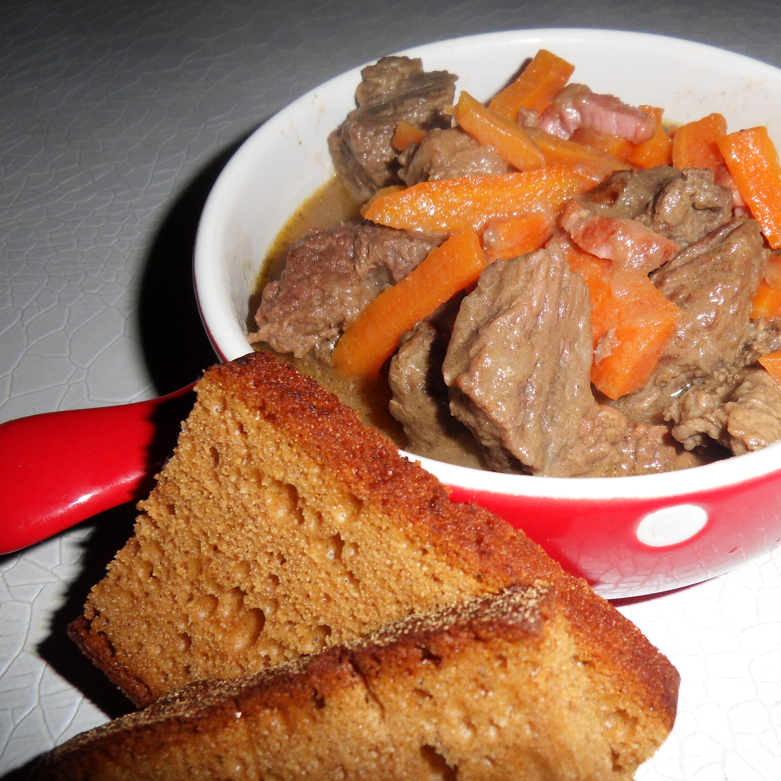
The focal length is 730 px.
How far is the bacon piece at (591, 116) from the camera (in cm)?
18.9
